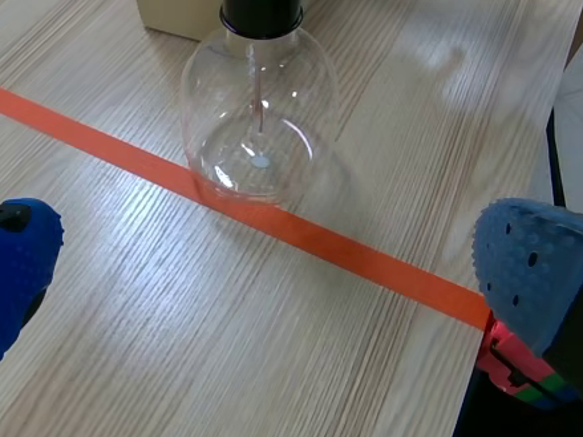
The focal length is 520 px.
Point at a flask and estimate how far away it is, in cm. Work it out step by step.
Pixel: (259, 113)
Edge pixels: (191, 56), (327, 56)
Span in the image = 327 − 191 = 136 px
Physical span ≈ 7.3 cm
Depth = focal length × physical span / span in the image = 520 × 7.3 / 136 = 27.9 cm
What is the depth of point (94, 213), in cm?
32.8
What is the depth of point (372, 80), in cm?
37.7
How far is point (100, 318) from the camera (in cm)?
29.1
